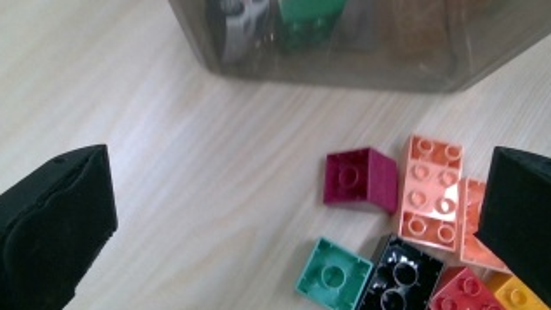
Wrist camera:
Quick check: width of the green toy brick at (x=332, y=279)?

About 0.032 meters

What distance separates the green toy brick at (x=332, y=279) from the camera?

About 0.201 meters

